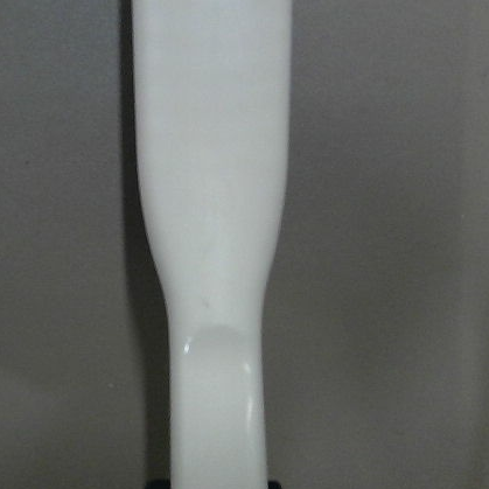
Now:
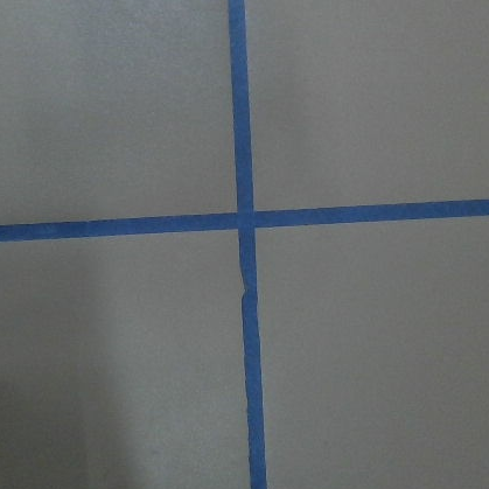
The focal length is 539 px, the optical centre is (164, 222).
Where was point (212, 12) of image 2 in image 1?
out of view
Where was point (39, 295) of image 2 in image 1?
out of view
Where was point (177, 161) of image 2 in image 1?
out of view
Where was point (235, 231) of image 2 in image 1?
out of view
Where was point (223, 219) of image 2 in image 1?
out of view
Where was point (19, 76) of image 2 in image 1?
out of view
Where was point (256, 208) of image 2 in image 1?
out of view
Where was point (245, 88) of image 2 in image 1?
out of view
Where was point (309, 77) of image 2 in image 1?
out of view
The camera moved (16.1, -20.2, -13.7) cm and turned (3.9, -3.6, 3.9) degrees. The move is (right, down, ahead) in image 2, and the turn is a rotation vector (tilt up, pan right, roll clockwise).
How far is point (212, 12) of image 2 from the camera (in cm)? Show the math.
Match in image 1: out of view, so can't triangulate
Estimated depth ≈ 32.0 cm
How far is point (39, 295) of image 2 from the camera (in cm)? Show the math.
Match in image 1: out of view, so can't triangulate
Estimated depth ≈ 32.5 cm
